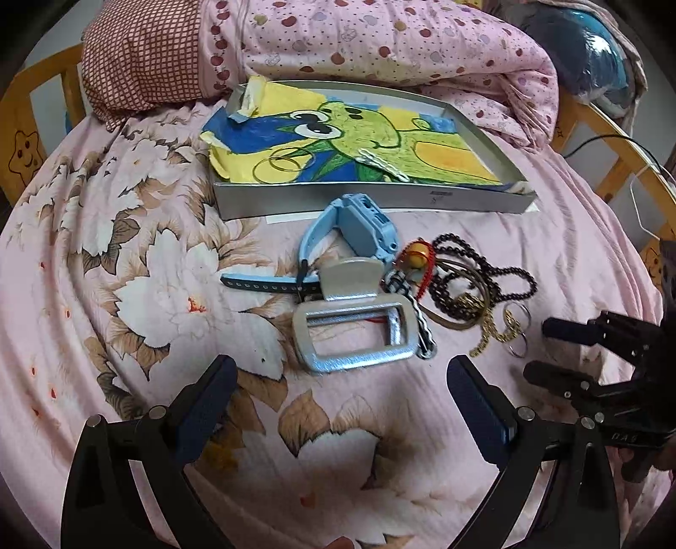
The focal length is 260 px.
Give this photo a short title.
Accessories on a Floral Bedsheet
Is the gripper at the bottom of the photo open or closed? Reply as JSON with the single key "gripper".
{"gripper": "open"}
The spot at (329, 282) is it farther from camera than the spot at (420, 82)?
No.
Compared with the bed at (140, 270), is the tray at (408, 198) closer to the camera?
No.
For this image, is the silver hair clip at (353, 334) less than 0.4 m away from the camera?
Yes.
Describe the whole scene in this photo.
A pile of accessories, including a light blue watch, a black beaded string and some bangles, lies on a pink sheet with a floral print. Behind it is a grey-sided tray or box lid holding a bright picture of a green cartoon creature, with folded bedding at the back. Dark gripper jaws reach in from the bottom, and another dark mechanical part is at the right.
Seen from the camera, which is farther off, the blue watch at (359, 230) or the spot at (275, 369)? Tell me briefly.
The blue watch at (359, 230), I'd say.
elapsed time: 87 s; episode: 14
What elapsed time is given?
87 s
